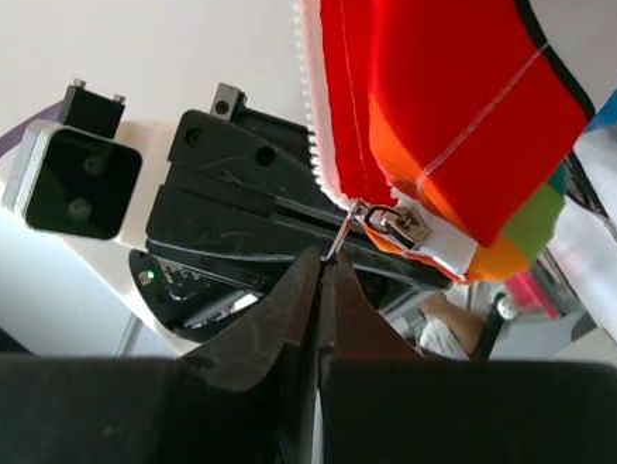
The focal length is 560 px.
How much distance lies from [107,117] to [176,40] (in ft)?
1.500

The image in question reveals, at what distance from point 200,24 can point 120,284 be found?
0.364 m

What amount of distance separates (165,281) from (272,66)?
1.408 feet

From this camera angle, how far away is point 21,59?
65.4 centimetres

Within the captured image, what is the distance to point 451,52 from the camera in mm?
115

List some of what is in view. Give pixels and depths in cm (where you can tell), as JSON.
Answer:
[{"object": "pull ring", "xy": [343, 233]}, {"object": "slider", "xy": [397, 224], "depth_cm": 14.2}]

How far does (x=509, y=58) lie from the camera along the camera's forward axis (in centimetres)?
11.7

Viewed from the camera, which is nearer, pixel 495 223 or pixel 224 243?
pixel 495 223

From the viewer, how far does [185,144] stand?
217mm

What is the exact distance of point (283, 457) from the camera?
73 mm

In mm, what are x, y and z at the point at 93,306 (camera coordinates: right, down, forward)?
(-882, 304, 2368)

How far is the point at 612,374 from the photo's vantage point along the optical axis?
34 mm

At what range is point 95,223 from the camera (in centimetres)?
23.7

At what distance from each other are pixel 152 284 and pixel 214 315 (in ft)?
0.127

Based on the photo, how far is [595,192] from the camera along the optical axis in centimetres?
33.2

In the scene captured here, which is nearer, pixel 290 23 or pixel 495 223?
pixel 495 223

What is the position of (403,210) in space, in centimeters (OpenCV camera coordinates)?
(2.5, -0.6, 14.2)

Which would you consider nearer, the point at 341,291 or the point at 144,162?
the point at 341,291
